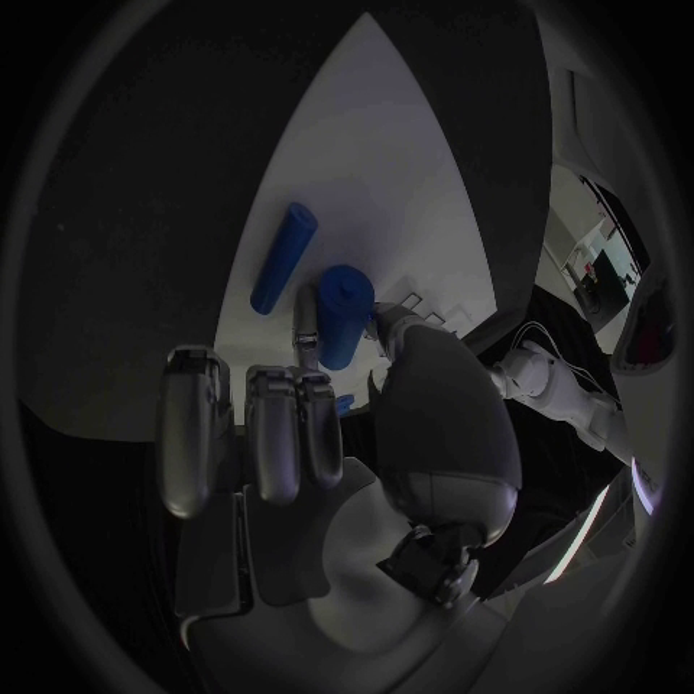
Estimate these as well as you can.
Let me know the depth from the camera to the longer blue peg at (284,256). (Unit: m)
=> The distance between the lens and the longer blue peg at (284,256) is 0.078 metres.
